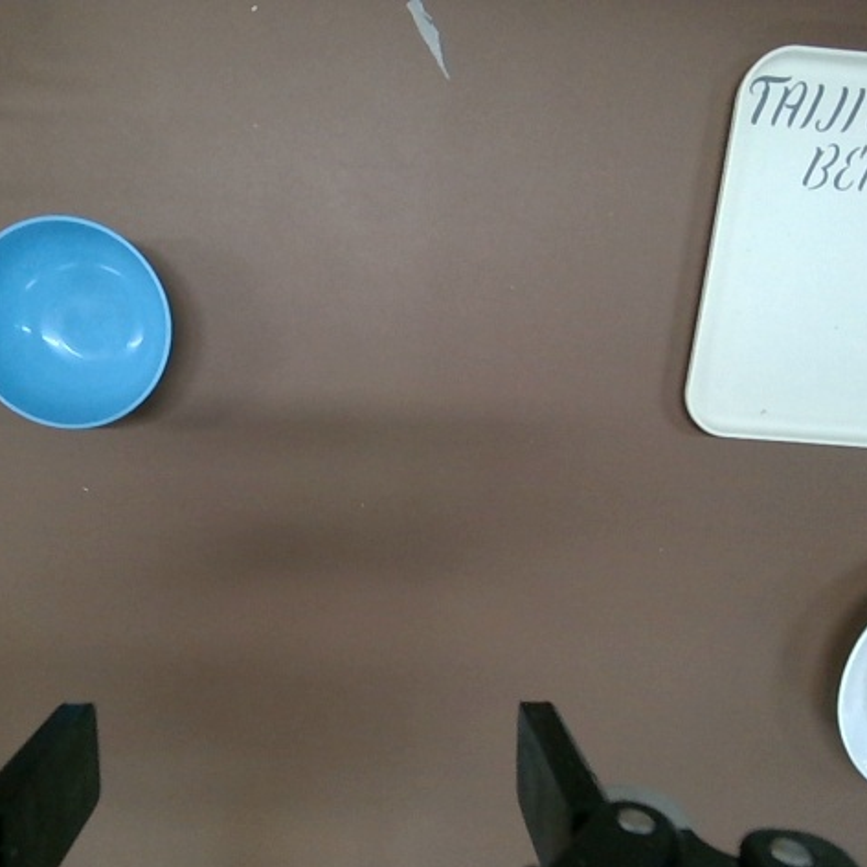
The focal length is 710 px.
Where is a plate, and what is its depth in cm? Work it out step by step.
Location: (816, 326)
Edge pixels: (809, 441), (837, 51)
Size in pixels = √((837 - 809)² + (441 - 51)²) = 391 px
Physical size ≈ 26.8 cm
Depth = focal length × physical size / size in pixels = 710 × 26.8 / 391 = 48.7 cm
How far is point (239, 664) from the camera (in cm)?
56.5
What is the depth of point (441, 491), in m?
0.54
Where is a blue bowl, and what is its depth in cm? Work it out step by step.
Location: (65, 311)
Edge pixels: (66, 217), (66, 427)
Size in pixels = 427 - 217 = 210 px
Physical size ≈ 13.4 cm
Depth = focal length × physical size / size in pixels = 710 × 13.4 / 210 = 45.3 cm
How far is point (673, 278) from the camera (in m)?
0.51
